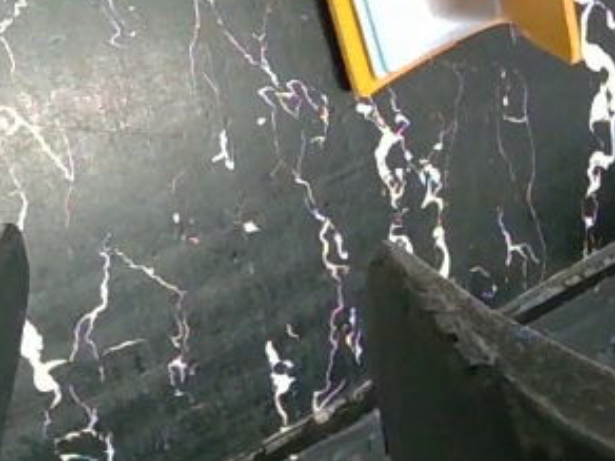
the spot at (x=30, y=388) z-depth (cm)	33
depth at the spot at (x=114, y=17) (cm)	31
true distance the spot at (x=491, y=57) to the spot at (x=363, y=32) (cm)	8
